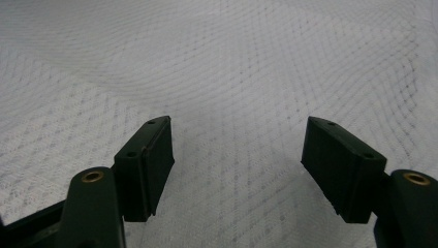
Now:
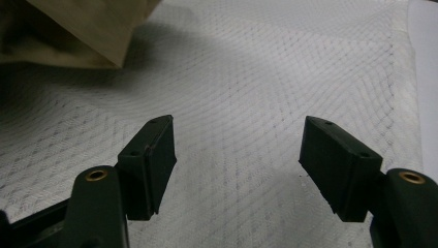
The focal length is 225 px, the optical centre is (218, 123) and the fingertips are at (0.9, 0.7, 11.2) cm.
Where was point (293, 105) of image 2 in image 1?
[310, 96]
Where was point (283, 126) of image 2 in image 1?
[298, 118]
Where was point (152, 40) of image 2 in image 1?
[156, 15]
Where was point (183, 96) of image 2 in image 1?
[190, 79]
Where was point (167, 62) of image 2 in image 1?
[173, 40]
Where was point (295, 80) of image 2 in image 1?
[312, 67]
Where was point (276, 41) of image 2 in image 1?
[291, 24]
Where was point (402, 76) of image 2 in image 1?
[428, 71]
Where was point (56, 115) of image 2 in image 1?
[50, 91]
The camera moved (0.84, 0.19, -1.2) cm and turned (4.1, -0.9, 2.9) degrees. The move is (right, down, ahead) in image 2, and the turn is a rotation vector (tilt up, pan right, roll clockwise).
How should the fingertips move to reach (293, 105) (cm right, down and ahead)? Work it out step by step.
In image 1: (310, 96)
Lens distortion: small
Corrected for the turn = (310, 96) rotated by (-4.1, 0.9, -2.9) degrees = (312, 107)
Disparity in x = 312 − 293 = 19 px
Pixels from centre = 312 − 218 = 94 px
Depth = (focal length × move right − pixels from centre × move ahead) ÷ disparity = (225 × 0.84 − 94 × (-1.2)) ÷ 19 = (189 − (-112.8)) ÷ 19 = 301.8 ÷ 19 = 15.9 cm
Right of the camera = (x − centre x) × depth ÷ focal length = (293 − 218) × 15.9 ÷ 225 = 5.3 cm
Down from the camera = (y − centre y) × depth ÷ focal length = (105 − 123) × 15.9 ÷ 225 = -1.3 cm
Offset = (right, down, depth) − fingertips = (5.3, -1.3, 15.9) − (0.9, 0.7, 11.2) = (4.4, -2.0, 4.7) cm
Would the fingertips close on that exact spot? no
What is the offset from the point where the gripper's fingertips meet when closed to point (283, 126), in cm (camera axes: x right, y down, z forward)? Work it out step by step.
In image 1: (298, 118)
Lens distortion: small
Corrected for the turn = (298, 118) rotated by (-4.1, 0.9, -2.9) degrees = (302, 130)
Disparity in x = 302 − 283 = 19 px
Pixels from centre = 302 − 218 = 84 px
Depth = (focal length × move right − pixels from centre × move ahead) ÷ disparity = (225 × 0.84 − 84 × (-1.2)) ÷ 19 = (189 − (-100.8)) ÷ 19 = 289.8 ÷ 19 = 15.3 cm
Right of the camera = (x − centre x) × depth ÷ focal length = (283 − 218) × 15.3 ÷ 225 = 4.4 cm
Down from the camera = (y − centre y) × depth ÷ focal length = (126 − 123) × 15.3 ÷ 225 = 0.2 cm
Offset = (right, down, depth) − fingertips = (4.4, 0.2, 15.3) − (0.9, 0.7, 11.2) = (3.5, -0.5, 4.1) cm
Would the fingertips close on that exact spot? no
